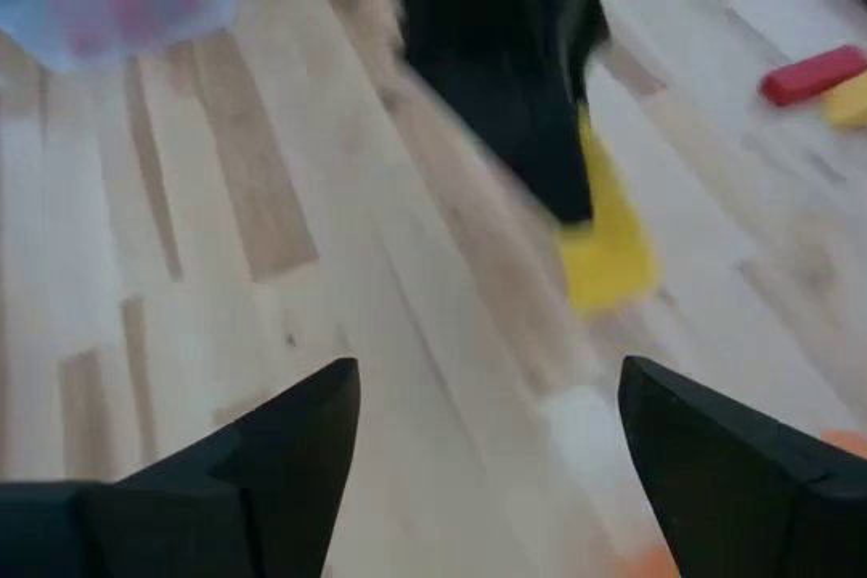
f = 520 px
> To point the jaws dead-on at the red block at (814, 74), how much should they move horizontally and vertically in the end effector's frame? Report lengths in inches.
Right 10.4 inches and up 2.8 inches
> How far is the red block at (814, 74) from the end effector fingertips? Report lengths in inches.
Approx. 16.4 inches
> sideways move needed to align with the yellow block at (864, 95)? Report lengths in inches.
Right 11.3 inches
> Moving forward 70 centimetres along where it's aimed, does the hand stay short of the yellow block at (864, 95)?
Nope
